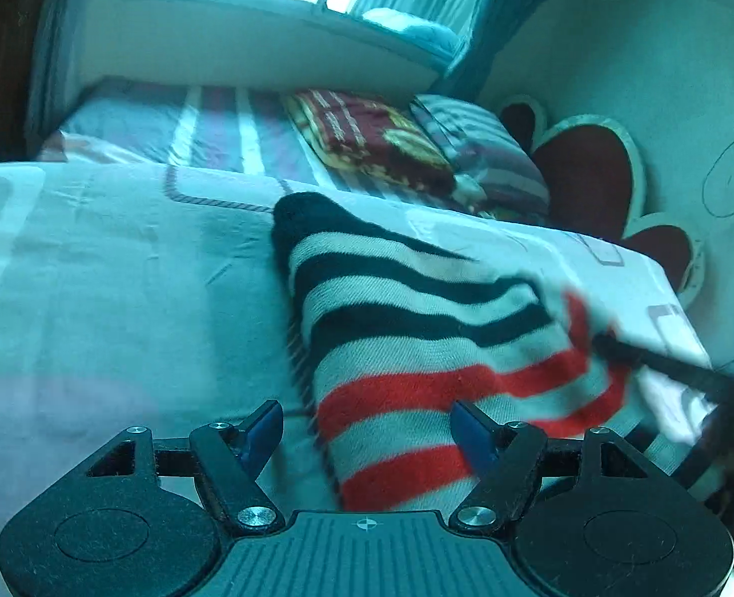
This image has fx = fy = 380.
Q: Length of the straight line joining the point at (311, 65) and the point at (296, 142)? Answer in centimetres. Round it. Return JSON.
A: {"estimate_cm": 61}
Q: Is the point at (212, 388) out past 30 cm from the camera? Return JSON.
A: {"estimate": false}
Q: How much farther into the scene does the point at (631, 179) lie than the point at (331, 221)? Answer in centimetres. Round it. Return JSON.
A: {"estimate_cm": 104}
